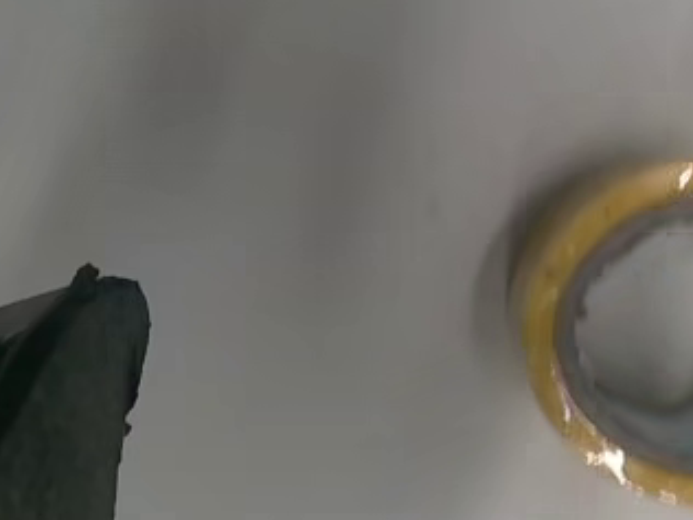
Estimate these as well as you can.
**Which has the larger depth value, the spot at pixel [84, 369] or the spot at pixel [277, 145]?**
The spot at pixel [277, 145]

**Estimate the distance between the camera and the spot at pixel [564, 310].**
4.3 inches

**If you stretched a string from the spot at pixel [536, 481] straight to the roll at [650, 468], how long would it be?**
0.6 inches

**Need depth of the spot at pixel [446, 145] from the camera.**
4.6 inches

